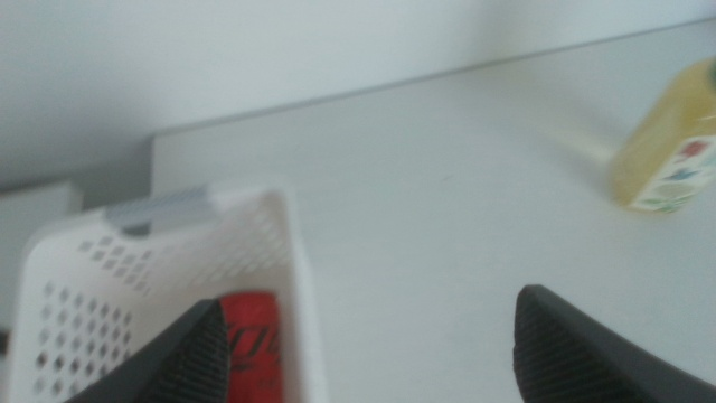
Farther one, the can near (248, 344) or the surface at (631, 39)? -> surface at (631, 39)
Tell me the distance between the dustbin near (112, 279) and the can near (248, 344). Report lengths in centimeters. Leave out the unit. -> 12.3
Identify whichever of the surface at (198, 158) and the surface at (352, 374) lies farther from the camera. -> surface at (198, 158)
